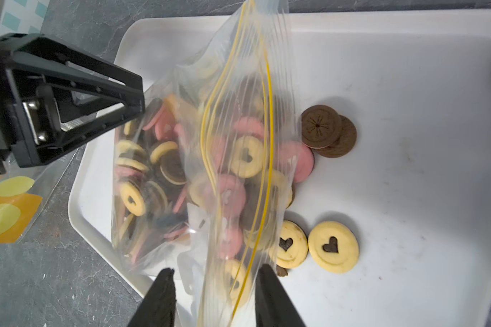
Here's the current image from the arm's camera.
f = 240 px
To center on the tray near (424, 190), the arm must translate right.
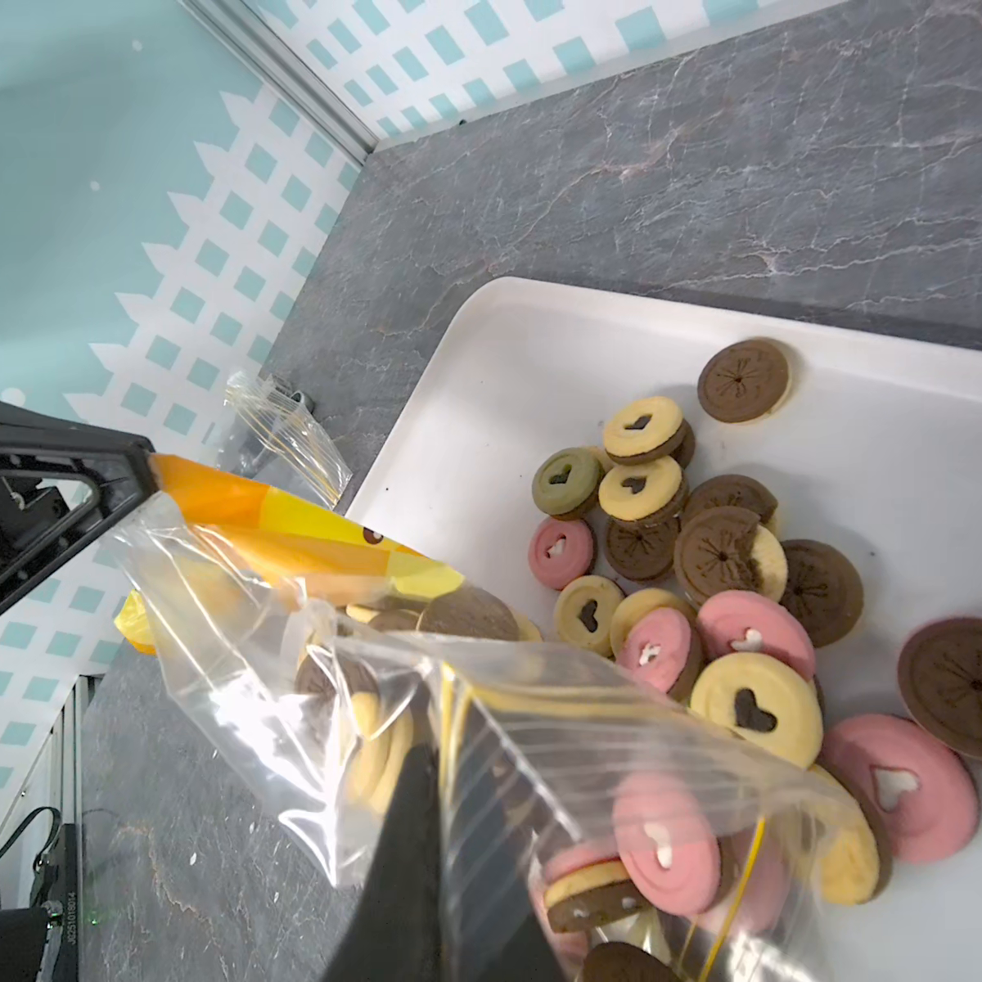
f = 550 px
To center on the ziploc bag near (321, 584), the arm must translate left.
